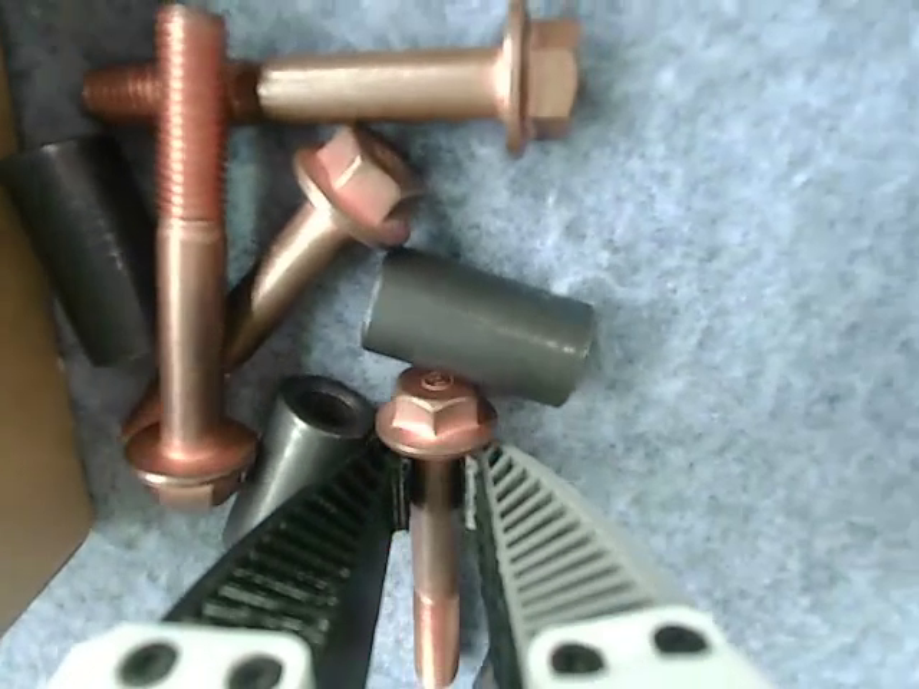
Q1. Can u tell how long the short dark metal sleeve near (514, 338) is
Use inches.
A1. ~1.4 inches.

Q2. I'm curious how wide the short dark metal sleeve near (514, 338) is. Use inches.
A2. ~0.7 inches.

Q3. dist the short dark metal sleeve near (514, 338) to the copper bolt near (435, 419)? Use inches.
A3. ~0.7 inches.

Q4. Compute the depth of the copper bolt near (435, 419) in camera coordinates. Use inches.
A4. ~4.1 inches.

